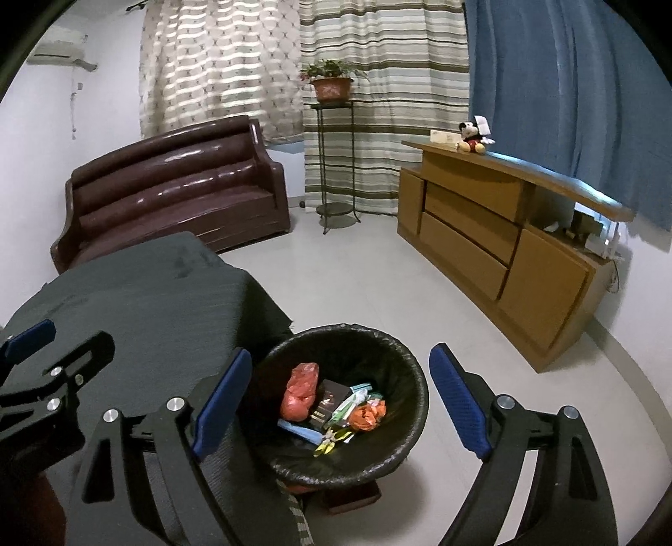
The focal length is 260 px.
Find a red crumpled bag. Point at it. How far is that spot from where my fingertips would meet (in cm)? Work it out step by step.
Where the fingertips would meet: at (342, 353), depth ≈ 12.9 cm
Red crumpled bag: at (300, 391), depth ≈ 33.9 cm
Forward = object depth - fingertip depth = 33.9 - 12.9 = 21.0 cm
Right of the fingertips ≈ -5.7 cm
Down from the fingertips ≈ 11.6 cm
Straight-line distance = √(forward² + right² + down²) = √(21.0² + (-5.7)² + 11.6²) = 24.7 cm
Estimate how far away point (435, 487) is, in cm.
48.5
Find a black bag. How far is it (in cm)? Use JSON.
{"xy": [414, 378], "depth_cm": 29.6}
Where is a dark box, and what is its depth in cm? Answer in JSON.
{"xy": [330, 405], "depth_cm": 34.7}
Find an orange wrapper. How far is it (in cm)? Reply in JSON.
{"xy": [368, 414], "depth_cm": 34.5}
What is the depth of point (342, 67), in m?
1.20
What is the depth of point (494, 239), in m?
0.89
